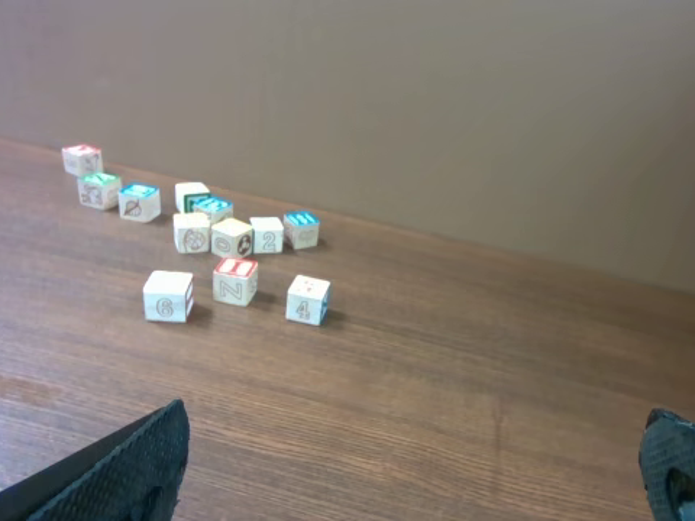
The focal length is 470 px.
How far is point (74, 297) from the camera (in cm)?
37.6
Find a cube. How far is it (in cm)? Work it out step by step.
Location: (167, 288)
Endpoints: (168, 272), (168, 322)
Apparent span = 322 − 272 = 50 px
Actual span ≈ 3.9 cm
Depth = focal length × actual span / apparent span = 470 × 3.9 / 50 = 36.7 cm
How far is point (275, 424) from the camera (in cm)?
30.6
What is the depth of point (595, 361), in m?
0.446
